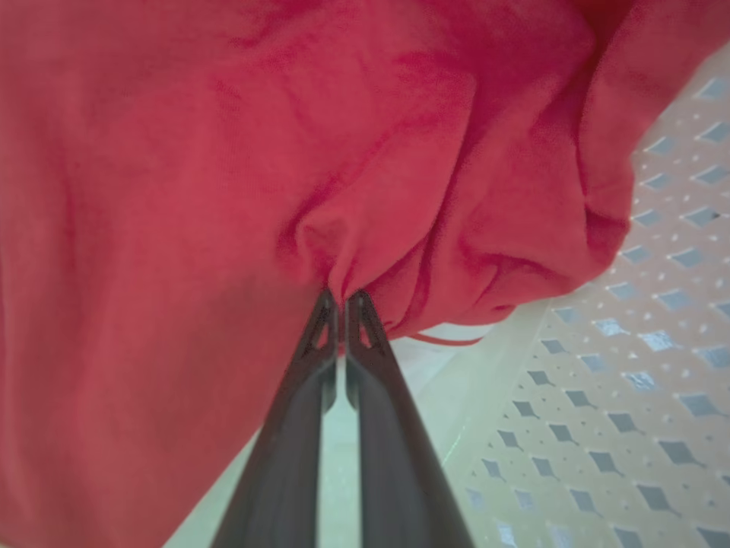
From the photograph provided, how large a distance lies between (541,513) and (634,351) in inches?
2.18

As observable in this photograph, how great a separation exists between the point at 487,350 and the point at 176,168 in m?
0.120

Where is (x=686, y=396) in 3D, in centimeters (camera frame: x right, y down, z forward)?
(7.7, 2.9, 9.0)

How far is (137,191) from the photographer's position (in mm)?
104

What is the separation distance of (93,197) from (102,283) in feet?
0.082

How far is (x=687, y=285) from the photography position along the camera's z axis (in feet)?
0.319

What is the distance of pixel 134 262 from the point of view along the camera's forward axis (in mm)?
105

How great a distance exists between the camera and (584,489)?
103 mm

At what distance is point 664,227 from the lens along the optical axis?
0.105 metres

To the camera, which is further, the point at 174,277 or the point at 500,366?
the point at 500,366

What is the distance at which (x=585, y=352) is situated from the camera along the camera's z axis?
0.389 ft

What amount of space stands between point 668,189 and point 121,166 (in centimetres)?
15.4

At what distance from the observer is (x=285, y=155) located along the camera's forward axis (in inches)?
4.41

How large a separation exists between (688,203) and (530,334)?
0.059 meters

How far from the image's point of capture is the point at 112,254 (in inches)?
4.09

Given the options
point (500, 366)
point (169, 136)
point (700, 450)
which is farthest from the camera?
point (500, 366)

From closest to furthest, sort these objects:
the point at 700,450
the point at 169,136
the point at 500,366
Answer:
the point at 700,450 < the point at 169,136 < the point at 500,366

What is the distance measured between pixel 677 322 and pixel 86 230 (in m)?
0.163

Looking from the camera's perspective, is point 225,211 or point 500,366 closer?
point 225,211

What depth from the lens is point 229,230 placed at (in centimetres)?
11.0

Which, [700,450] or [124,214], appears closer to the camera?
[700,450]

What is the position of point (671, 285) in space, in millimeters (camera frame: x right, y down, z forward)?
(81, 3, 101)

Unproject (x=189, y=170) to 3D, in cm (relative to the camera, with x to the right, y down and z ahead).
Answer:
(-5.2, -3.1, 10.7)
